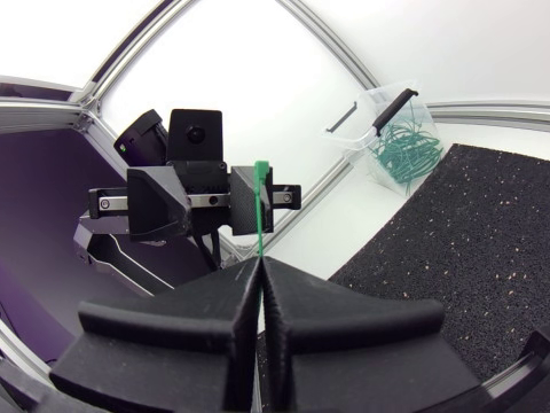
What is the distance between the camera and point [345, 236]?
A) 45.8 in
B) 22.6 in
B) 22.6 in
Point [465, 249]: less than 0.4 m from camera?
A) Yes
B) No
A) Yes
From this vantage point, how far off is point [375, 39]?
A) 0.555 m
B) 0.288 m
A) 0.555 m
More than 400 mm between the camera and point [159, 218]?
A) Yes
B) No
B) No
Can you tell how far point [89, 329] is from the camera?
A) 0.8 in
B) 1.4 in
B) 1.4 in
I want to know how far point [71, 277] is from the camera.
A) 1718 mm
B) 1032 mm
B) 1032 mm
